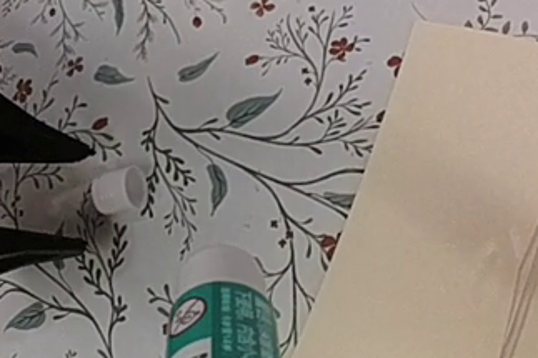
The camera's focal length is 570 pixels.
The envelope sits toward which compass direction, east or west, if this photo was taken with the camera level and looking north?
east

If a tape measure were stretched from the envelope to the small white cap at (x=119, y=190), which way would it unroll in the image, left or right?
left

After a top-bottom mirror of this image, would the small white cap at (x=119, y=190) sit in the left or right half?
left

For a loop over y counting up from 0 in top-left-origin pixel coordinates, which is reached first, the small white cap at (x=119, y=190) or the envelope?
the small white cap

If the left arm grips the envelope across its width and the right arm grips the small white cap at (x=119, y=190) the same way, which arm's gripper is open narrower, left arm or right arm?
right arm

